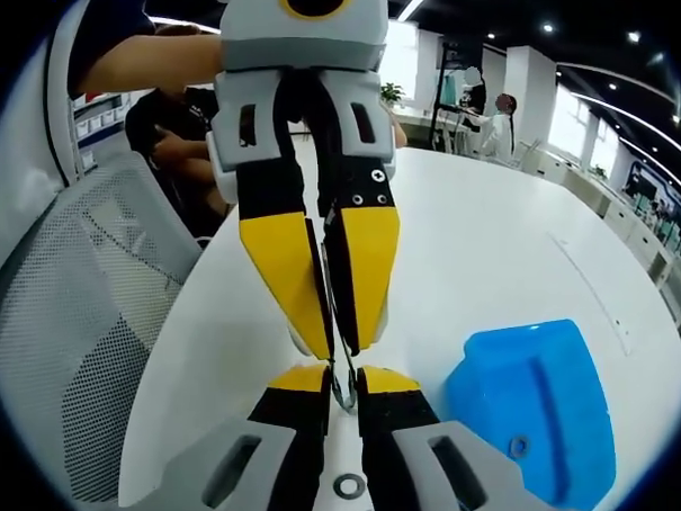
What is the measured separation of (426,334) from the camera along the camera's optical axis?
18.3cm

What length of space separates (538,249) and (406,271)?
0.845 feet

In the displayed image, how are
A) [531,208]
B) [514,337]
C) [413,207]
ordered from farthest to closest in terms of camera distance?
1. [531,208]
2. [413,207]
3. [514,337]

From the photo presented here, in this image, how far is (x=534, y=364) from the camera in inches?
5.66

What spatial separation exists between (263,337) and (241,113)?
0.525 ft

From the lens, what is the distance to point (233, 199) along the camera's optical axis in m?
0.083

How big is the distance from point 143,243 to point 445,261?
0.351 metres

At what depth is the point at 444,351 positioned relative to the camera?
17.0cm

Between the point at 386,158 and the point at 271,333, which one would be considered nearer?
the point at 386,158

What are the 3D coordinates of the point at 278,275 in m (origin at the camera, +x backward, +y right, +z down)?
(-0.073, -0.020, 0.006)

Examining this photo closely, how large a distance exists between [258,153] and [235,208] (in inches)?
11.72

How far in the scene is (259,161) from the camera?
0.077 metres

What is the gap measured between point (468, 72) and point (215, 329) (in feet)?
6.818

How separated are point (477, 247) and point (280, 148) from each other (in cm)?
29.0

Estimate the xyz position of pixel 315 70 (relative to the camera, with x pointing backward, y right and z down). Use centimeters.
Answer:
(-9.3, -1.3, -9.3)

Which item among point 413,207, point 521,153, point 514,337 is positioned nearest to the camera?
point 514,337

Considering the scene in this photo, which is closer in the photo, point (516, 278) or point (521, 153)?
point (516, 278)

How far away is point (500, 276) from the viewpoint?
239mm

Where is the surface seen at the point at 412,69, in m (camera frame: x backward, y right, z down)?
(-2.890, 1.153, -3.068)

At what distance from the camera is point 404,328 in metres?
0.189

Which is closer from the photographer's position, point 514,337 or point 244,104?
point 244,104

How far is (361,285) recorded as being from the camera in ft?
0.254

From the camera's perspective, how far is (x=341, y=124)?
0.088 metres
